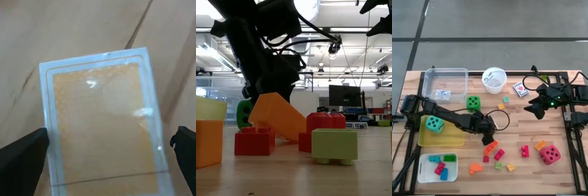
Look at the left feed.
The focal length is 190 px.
[request] Check if the point at (6, 101) is closer to camera than the point at (107, 111).
[reply] no
[request] Tell me the distance between the camera and the small card pack at (104, 126).
[reply] The small card pack at (104, 126) is at a depth of 11.0 cm.
[request] Looking at this photo, what's the depth of the point at (100, 140)?
[reply] The point at (100, 140) is at a depth of 10.9 cm.
[request] Is the point at (20, 50) in front of the point at (101, 118), as seen from the camera?
[reply] no
[request] Straight-line distance, the point at (100, 140) to the point at (60, 33)?
[reply] The estimated distance from the point at (60, 33) to the point at (100, 140) is 8.1 cm.
[request] How much distance separates the camera from the point at (147, 177)?
[reply] The range from the camera to the point at (147, 177) is 10.5 cm.
[request] Estimate how far from the lens the point at (60, 33) is.
[reply] The depth of the point at (60, 33) is 13.7 cm.
